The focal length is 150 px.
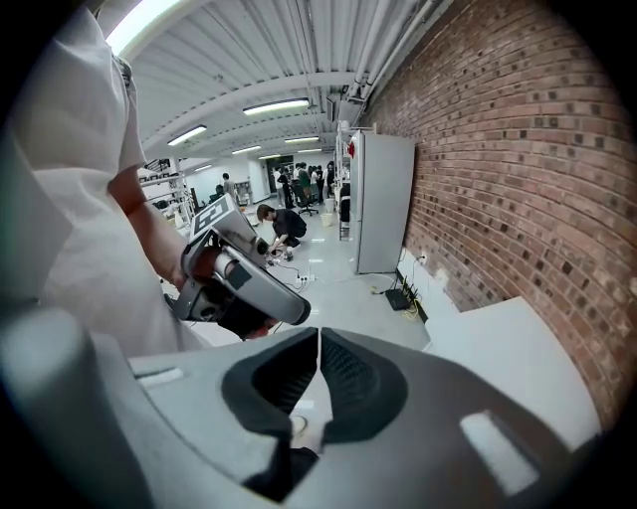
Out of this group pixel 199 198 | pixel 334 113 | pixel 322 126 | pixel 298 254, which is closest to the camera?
pixel 298 254

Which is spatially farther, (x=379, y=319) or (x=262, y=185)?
(x=262, y=185)

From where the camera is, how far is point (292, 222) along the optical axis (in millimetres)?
2372

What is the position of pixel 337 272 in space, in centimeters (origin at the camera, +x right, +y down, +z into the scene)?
(28.0, 30.3, 190.2)

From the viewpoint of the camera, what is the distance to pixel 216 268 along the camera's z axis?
0.472 feet

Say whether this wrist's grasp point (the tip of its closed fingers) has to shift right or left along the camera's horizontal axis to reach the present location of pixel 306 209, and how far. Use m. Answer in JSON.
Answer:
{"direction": "left", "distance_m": 0.315}

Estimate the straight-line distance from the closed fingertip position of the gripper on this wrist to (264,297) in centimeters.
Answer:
4.7

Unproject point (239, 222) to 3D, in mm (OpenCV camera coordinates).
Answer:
(-92, -33, 167)

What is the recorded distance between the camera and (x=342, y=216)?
2.682m

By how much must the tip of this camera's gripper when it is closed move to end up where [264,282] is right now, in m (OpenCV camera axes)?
(-0.040, -0.023, 0.023)

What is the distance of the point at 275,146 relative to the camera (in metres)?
4.711

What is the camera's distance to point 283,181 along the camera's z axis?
4.539 metres

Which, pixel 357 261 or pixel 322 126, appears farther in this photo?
pixel 322 126

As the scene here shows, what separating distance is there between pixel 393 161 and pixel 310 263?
5.301 ft

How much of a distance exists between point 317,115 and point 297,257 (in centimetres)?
424.2

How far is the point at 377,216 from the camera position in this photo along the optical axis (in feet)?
4.847

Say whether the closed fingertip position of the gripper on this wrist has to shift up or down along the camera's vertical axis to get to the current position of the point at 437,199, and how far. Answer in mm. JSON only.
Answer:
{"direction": "up", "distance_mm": 472}

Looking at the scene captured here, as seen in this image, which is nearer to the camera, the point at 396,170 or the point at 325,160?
the point at 396,170

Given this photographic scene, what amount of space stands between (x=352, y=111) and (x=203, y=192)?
19.270 feet

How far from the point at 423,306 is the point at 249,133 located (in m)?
6.176

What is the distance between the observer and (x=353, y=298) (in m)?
1.487

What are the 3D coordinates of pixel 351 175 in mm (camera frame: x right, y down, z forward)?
(417, -866, 1630)

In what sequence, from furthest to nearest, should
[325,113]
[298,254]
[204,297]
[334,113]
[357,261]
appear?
[325,113]
[334,113]
[298,254]
[357,261]
[204,297]

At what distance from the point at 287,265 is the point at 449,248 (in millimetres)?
1868

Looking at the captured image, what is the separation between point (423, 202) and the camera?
123.4 centimetres

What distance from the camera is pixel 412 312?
1.236 metres

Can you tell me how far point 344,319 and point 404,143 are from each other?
1.736m
